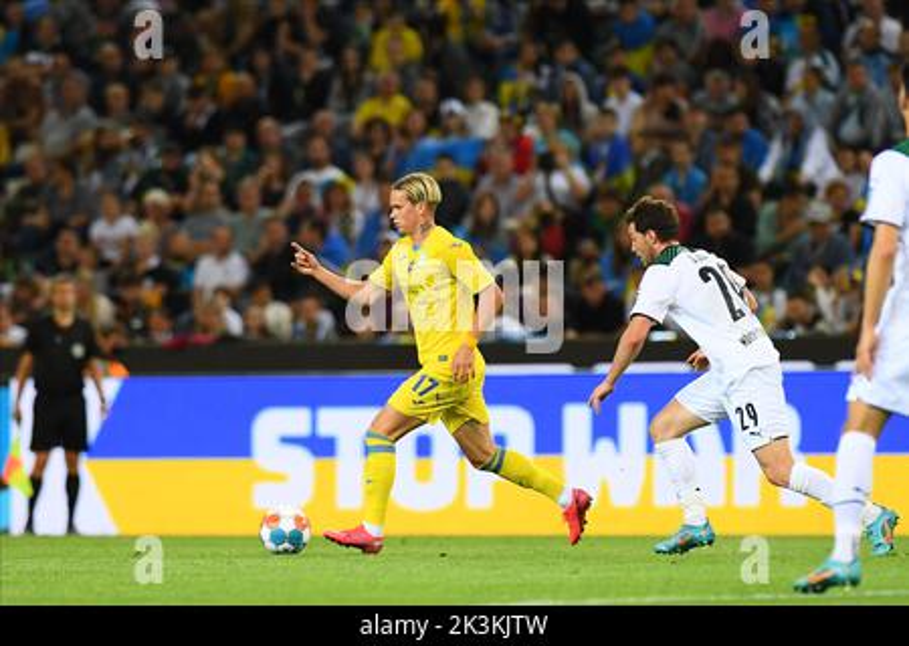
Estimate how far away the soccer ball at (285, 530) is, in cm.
1383.6
